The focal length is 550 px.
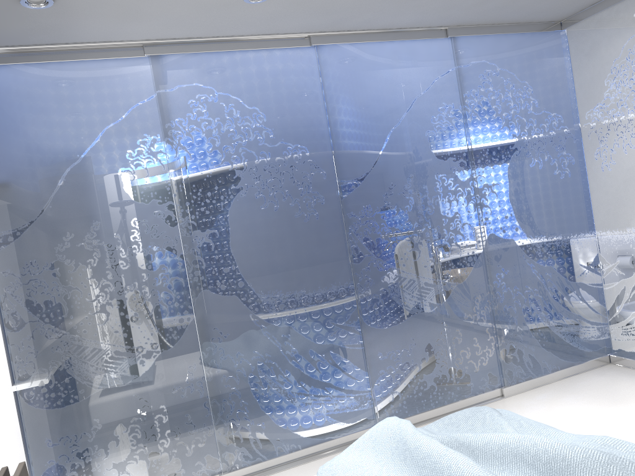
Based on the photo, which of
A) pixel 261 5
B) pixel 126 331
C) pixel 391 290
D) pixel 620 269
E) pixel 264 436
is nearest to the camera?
pixel 261 5

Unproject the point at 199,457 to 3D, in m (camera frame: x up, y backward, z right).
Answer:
(-1.36, -3.39, -0.72)

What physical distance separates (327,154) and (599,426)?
2417 mm

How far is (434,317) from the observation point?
3.91 meters

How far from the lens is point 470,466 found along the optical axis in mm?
1994

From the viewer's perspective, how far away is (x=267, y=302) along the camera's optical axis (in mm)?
3527

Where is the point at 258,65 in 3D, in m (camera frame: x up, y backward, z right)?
(1.11, -3.53, -0.38)

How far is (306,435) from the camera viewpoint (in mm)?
3600

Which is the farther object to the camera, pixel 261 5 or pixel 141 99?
pixel 141 99

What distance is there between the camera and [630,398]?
370 centimetres

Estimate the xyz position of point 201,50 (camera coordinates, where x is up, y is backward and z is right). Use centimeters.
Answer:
(116, -341, -72)

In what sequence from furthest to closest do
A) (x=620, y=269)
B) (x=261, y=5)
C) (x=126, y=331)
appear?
(x=620, y=269) > (x=126, y=331) > (x=261, y=5)

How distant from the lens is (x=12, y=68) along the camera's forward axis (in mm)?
3078

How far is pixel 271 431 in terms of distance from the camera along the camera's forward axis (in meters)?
3.52

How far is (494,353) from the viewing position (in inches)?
161

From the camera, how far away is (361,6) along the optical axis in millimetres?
3283

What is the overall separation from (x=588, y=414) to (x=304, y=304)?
6.48ft

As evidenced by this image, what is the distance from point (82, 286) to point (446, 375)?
8.23 ft

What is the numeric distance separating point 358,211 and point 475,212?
94cm

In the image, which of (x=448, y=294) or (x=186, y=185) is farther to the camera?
(x=448, y=294)

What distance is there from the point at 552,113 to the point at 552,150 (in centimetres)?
29

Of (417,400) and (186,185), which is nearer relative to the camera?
(186,185)

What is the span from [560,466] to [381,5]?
104 inches
